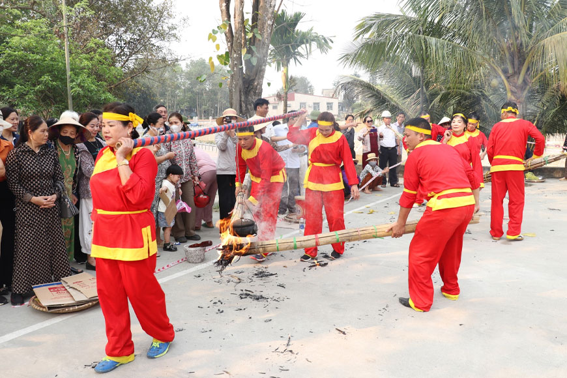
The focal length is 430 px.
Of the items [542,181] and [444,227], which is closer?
[444,227]

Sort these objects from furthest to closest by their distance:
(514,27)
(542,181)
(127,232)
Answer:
1. (542,181)
2. (514,27)
3. (127,232)

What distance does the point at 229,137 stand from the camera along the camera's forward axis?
673cm

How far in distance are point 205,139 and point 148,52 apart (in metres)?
27.0

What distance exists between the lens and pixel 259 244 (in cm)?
436

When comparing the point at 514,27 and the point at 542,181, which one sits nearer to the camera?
the point at 514,27

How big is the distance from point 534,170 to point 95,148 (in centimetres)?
1337

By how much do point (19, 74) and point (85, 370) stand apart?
48.8 ft

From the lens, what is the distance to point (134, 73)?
70.4ft

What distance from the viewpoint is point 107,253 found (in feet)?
9.88

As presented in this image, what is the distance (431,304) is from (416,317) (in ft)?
0.83

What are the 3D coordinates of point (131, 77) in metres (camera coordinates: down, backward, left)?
(-5.32, -20.33, 7.25)

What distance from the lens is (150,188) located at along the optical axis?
118 inches

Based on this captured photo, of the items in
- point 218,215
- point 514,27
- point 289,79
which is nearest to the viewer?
point 218,215

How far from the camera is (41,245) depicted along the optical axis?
14.5ft

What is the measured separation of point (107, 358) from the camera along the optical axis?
3.10m

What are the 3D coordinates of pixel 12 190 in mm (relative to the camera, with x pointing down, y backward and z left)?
(16, -4316, 2746)

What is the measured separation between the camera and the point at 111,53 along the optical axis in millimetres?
19266

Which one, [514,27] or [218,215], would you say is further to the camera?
[514,27]

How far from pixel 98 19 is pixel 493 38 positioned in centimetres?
1685

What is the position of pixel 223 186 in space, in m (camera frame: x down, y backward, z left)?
(-0.04, -6.80, 0.95)

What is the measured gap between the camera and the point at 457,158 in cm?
407

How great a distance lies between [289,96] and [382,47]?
4602cm
